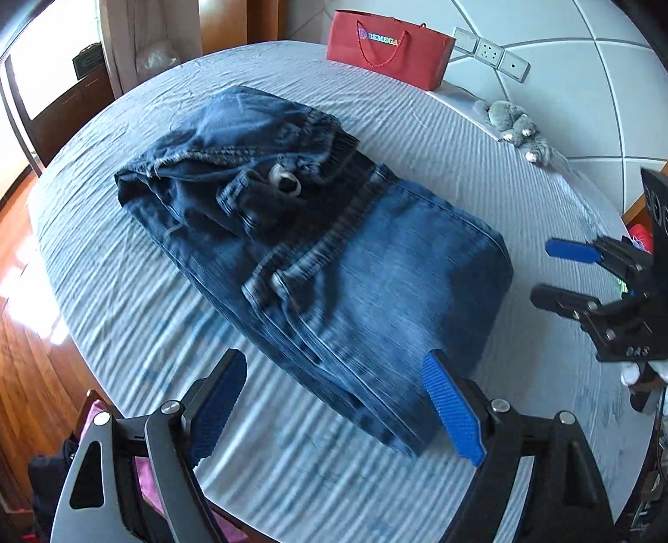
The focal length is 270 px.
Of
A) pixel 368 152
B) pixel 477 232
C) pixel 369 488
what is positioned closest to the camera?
pixel 369 488

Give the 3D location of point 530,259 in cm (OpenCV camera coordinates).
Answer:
(24.2, -1.7, 26.1)

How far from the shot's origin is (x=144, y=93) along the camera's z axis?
0.40m

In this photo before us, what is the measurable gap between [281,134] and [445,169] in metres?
0.22

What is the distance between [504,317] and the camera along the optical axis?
221mm

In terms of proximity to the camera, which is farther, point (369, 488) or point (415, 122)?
point (415, 122)

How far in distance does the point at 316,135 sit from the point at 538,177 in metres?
0.42

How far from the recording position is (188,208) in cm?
20.0

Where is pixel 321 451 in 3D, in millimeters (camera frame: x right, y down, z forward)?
(-9, 128, 157)

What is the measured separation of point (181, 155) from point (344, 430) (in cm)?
26.5

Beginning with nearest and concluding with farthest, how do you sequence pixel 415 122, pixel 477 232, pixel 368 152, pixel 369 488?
pixel 369 488, pixel 477 232, pixel 368 152, pixel 415 122

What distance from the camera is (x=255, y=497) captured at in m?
0.13

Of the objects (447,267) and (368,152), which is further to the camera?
(368,152)

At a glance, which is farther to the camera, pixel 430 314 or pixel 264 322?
pixel 264 322

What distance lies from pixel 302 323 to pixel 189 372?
10.1 cm

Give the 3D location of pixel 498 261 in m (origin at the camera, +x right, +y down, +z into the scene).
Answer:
(0.132, -0.009, 0.184)

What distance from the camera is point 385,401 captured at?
0.471 ft

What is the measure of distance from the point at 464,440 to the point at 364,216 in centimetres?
17.8

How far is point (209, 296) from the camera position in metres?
0.20

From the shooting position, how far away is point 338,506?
13.6 cm

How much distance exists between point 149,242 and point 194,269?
0.08 m

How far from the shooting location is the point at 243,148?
204 mm

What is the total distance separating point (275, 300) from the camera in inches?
7.33
